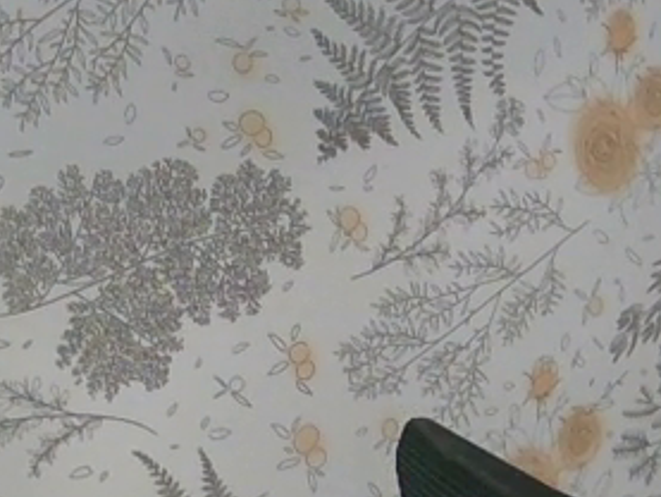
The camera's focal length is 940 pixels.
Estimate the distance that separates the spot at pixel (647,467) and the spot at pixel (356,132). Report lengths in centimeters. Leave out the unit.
24.1
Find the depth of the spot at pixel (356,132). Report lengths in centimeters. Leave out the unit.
41.0
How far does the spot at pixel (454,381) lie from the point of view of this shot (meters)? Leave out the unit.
0.439
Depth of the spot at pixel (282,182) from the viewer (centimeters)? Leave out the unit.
39.0
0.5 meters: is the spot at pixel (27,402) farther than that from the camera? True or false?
false
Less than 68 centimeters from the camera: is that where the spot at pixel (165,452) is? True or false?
true
